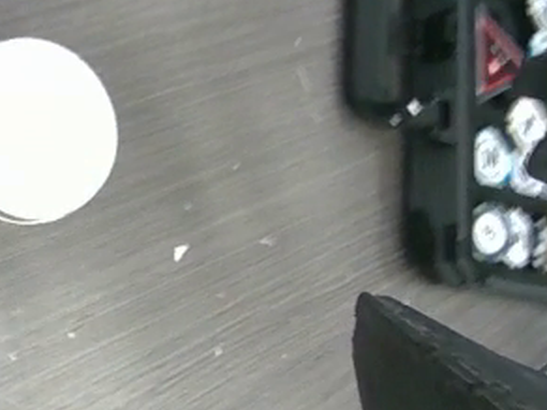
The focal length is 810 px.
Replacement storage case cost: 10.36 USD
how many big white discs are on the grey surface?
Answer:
just one
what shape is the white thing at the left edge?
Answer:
round, like a disc
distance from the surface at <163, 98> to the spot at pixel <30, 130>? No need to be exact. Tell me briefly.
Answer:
About 5 inches, straight-line.
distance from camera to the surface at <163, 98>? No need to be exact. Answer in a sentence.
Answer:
I'd say 19 inches.
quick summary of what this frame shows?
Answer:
A grey, wood-grain-looking surface with small pale scraps on it, a white item at the left, a black case holding small items at the upper right, and a dark object at the lower right.
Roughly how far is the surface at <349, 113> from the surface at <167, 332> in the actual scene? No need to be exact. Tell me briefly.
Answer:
Approximately 8 inches.
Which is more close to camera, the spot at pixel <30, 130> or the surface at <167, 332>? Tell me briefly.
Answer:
Looks like the spot at pixel <30, 130>.
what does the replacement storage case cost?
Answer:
The replacement storage case costs 10.36 USD.
